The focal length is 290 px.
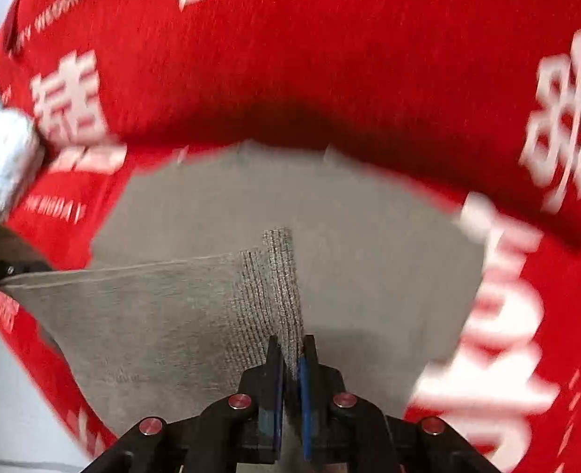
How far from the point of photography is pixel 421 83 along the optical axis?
0.226 metres

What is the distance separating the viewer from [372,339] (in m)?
0.231

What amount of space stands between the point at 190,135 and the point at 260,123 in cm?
13.6

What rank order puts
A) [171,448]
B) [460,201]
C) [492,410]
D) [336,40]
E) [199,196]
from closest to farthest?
1. [171,448]
2. [492,410]
3. [336,40]
4. [460,201]
5. [199,196]

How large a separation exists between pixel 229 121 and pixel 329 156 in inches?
5.59

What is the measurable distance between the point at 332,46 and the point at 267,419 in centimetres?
29.6

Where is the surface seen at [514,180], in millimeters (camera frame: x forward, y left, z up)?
(245, -246, 71)

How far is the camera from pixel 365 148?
31.8 cm

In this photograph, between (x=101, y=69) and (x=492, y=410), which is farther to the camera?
(x=101, y=69)

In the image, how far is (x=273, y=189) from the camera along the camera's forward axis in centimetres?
35.4

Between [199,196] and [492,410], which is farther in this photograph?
[199,196]

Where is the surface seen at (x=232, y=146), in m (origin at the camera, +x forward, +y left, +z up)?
(0.415, 0.086, 0.136)

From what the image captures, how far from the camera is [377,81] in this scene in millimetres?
244

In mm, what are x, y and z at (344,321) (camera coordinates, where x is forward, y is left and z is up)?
(243, -47, -74)

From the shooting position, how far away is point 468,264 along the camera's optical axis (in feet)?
0.840

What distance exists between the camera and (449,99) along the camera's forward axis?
0.223 metres

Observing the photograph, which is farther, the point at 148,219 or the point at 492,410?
the point at 148,219

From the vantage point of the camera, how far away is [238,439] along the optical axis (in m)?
0.061

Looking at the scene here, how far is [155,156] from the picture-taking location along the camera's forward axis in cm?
48.8

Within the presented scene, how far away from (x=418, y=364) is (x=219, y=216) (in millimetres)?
267

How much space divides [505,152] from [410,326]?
20.4cm

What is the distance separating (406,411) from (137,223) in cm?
38.5

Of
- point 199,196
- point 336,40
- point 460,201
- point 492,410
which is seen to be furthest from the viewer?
point 199,196
